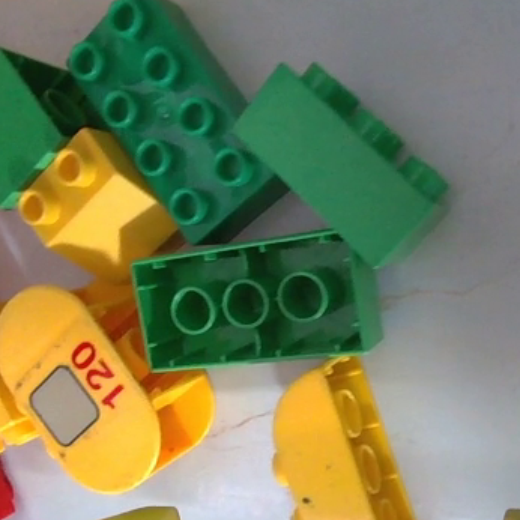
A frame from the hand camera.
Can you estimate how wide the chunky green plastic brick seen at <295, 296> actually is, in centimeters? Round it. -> around 3 cm
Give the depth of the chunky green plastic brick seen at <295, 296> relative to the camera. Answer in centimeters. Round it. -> around 15 cm
